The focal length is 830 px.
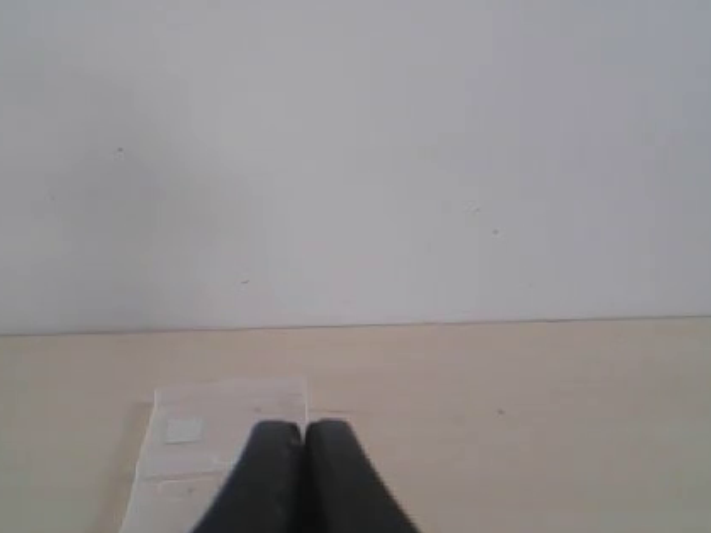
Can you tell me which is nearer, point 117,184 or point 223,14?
point 223,14

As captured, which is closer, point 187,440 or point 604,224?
point 187,440

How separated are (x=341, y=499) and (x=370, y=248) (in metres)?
0.603

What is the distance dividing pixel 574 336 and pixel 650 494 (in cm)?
20.4

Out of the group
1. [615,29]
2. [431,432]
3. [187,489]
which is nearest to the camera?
[187,489]

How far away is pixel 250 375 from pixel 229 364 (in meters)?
0.030

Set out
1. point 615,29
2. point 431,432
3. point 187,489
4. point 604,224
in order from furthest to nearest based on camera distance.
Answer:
point 604,224 → point 615,29 → point 431,432 → point 187,489

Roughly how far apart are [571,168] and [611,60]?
0.085 m

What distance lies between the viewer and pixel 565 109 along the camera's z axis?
643 millimetres

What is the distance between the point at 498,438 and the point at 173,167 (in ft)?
1.086

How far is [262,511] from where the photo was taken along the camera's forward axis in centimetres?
9.0

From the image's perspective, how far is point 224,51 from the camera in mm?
636

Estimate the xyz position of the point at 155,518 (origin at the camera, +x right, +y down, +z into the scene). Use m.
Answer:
(-0.117, 0.147, 0.487)

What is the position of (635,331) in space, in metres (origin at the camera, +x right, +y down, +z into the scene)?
(0.224, 0.052, 0.694)

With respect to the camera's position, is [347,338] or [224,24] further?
[347,338]

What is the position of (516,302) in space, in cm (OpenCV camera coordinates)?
(13.4, 3.0, 70.9)

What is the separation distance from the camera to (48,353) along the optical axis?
0.694 metres

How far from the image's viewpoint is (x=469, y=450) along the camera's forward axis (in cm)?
54.1

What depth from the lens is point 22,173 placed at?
0.681 meters

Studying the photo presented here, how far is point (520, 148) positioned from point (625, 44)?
103mm

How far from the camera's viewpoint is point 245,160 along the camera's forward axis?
2.196 ft

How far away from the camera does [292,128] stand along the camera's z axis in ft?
2.158

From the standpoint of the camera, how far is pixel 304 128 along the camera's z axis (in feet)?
2.156
